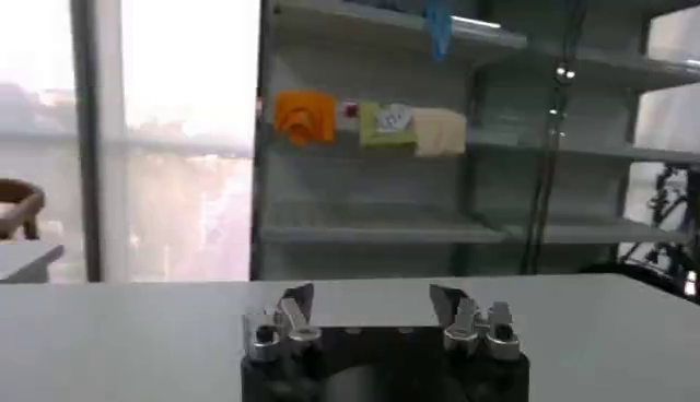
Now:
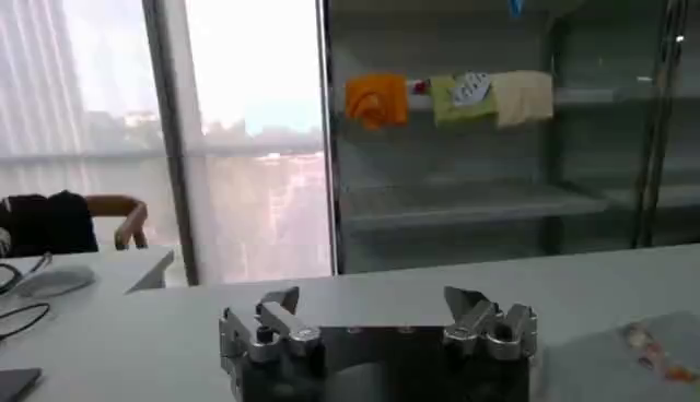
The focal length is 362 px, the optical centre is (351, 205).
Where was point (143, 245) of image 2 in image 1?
[35, 236]
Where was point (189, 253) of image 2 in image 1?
[94, 250]
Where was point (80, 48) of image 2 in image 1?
out of view
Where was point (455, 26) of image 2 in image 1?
[391, 59]
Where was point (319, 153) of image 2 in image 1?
[250, 160]
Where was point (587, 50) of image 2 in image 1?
[500, 100]
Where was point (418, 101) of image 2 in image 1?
[346, 122]
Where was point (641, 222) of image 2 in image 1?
[529, 255]
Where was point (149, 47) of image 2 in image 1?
[73, 25]
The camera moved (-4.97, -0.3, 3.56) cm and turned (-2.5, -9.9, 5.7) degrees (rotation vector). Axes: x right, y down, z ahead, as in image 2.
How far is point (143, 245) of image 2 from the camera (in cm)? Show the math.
In image 1: (35, 236)
Lens distortion: small
Without the rotation = (35, 236) rotated by (2.5, 9.9, -5.7) degrees = (136, 242)
Shift in x = 136 - 143 = -7 px, too small to triangulate
Depth ≈ 136.8 cm
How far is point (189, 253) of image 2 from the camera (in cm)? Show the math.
In image 1: (94, 250)
Lens distortion: small
Without the rotation = (94, 250) rotated by (2.5, 9.9, -5.7) degrees = (184, 250)
Shift in x = 184 - 189 = -5 px, too small to triangulate
Depth ≈ 172.8 cm
